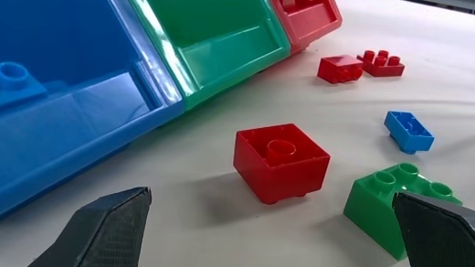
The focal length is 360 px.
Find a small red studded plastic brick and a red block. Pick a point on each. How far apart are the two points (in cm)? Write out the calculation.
Small red studded plastic brick: at (336, 69), depth ≈ 28.4 cm
Red block: at (279, 162), depth ≈ 16.1 cm
Offset across the image ≈ 9.8 cm
Depth offset = 28.4 - 16.1 = 12.3 cm
Straight-line distance = √(offset across the image² + depth offset²) = √(9.8² + 12.3²) = 15.7 cm
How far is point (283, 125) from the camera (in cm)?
17.8
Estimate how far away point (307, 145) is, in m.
0.17
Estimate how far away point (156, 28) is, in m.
0.17
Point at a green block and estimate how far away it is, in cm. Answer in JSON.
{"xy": [369, 205], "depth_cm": 15.3}
